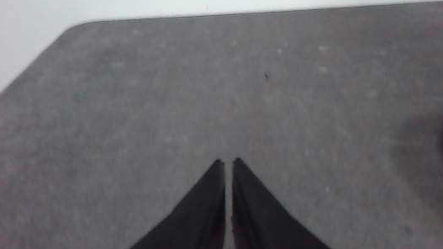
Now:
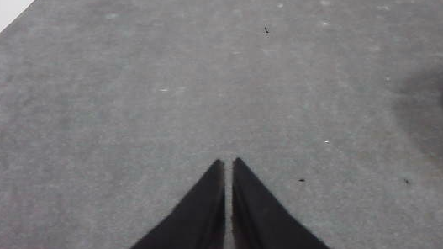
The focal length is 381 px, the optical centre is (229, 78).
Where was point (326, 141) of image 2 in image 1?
[327, 189]
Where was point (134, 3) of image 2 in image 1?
[139, 52]
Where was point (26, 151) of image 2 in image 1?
[33, 204]
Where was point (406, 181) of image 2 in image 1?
[406, 229]
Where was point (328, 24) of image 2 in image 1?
[326, 70]
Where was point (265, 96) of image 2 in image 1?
[266, 143]
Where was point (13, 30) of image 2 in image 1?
[22, 81]
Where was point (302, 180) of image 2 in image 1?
hidden
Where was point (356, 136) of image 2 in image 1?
[356, 184]
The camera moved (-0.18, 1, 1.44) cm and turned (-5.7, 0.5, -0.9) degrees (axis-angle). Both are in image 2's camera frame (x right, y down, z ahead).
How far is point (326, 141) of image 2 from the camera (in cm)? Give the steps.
In image 1: (327, 189)
Lens distortion: small
Without the rotation = (327, 189) rotated by (5.7, -0.5, 0.9) degrees = (320, 150)
Parallax in y = 150 − 141 = 9 px, too small to triangulate
Depth by eye ≈ 30.5 cm
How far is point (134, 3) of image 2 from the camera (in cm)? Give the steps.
In image 1: (139, 52)
Lens distortion: small
Without the rotation = (139, 52) rotated by (5.7, -0.5, 0.9) degrees = (135, 12)
Parallax in y = 12 − 3 = 9 px, too small to triangulate
Depth by eye ≈ 56.8 cm
